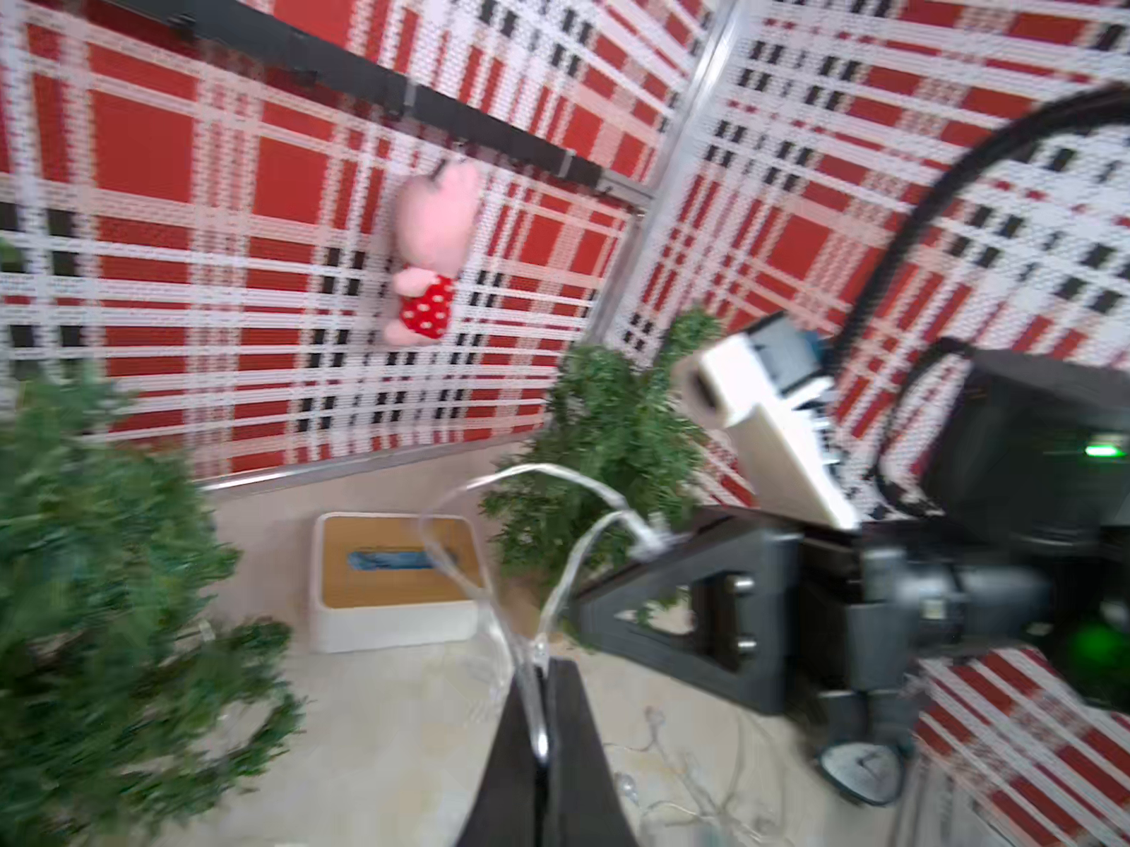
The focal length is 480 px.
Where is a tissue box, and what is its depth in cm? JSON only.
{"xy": [397, 580], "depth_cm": 49.3}
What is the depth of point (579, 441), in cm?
46.3
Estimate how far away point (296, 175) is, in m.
0.480
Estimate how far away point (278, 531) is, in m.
0.555
